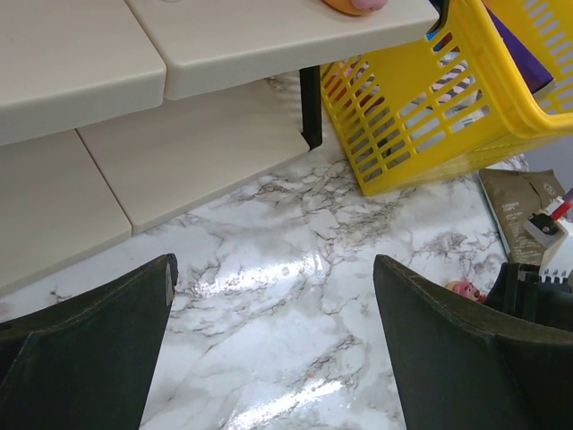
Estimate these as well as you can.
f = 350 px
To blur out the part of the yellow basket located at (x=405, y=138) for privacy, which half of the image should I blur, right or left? Right
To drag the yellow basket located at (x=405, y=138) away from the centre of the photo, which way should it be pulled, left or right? Right
